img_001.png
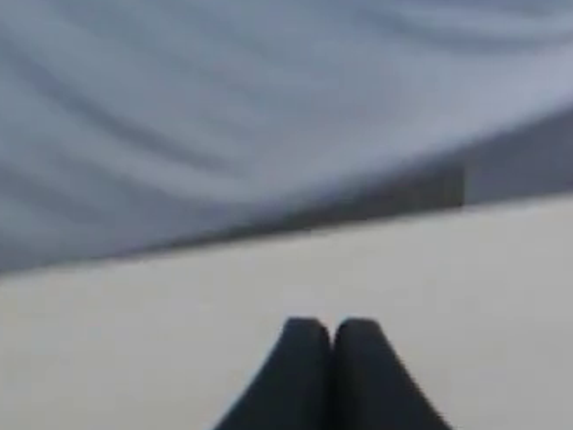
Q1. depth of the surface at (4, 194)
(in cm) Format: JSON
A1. {"estimate_cm": 76}

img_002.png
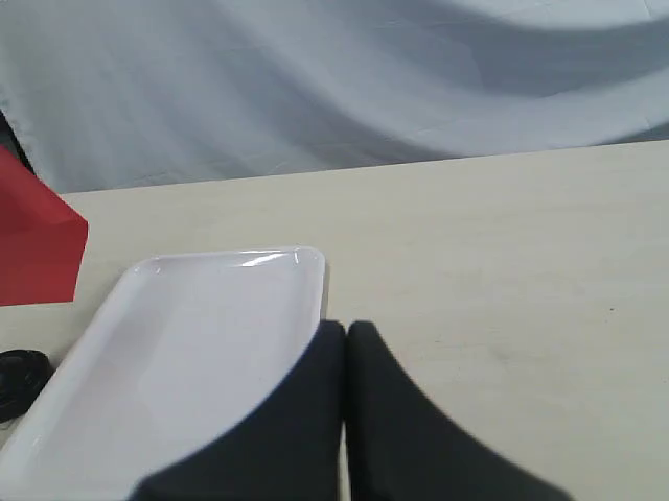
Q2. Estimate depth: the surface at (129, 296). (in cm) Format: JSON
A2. {"estimate_cm": 48}

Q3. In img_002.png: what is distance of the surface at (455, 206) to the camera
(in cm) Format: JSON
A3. {"estimate_cm": 57}

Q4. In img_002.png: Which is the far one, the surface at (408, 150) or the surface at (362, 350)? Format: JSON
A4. {"estimate": "surface at (408, 150)"}

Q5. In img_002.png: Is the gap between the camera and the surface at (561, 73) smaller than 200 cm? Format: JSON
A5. {"estimate": true}

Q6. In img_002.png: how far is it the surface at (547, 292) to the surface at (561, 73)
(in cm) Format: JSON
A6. {"estimate_cm": 40}

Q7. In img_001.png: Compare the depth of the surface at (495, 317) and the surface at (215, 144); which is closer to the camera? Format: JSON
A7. {"estimate": "surface at (495, 317)"}

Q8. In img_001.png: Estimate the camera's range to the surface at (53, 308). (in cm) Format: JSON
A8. {"estimate_cm": 65}

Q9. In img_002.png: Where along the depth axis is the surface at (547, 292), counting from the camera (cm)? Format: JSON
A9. {"estimate_cm": 43}

